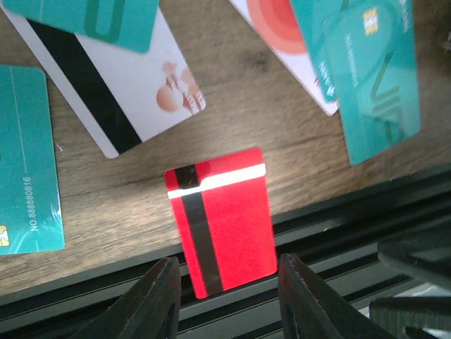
Operator: Viewed from the camera, which direction does the teal credit card at <30, 210> move if it trades places with the red card at <218, 195>: left or right?
Robot: right
Operator: Looking from the camera, should the label 'the red card at <218, 195> is on the left of the teal credit card at <30, 210>' be rejected?
Robot: yes
